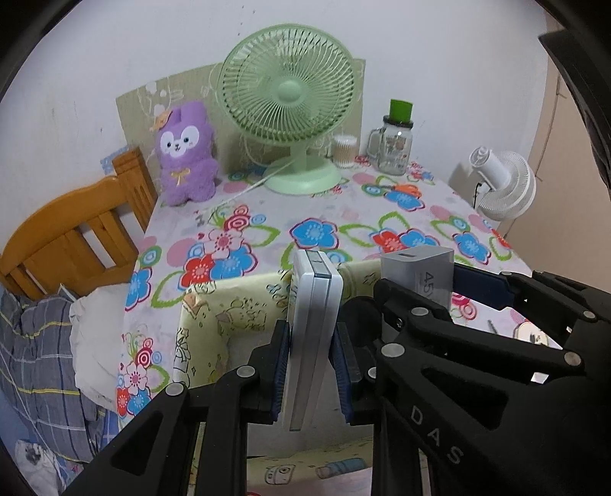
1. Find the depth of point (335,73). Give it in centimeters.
26 centimeters
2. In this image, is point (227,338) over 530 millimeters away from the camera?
no
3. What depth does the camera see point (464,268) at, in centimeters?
12 centimeters
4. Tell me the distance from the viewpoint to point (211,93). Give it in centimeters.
38 centimeters
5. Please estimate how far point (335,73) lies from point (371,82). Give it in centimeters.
30 centimeters
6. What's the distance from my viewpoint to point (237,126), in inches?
13 inches
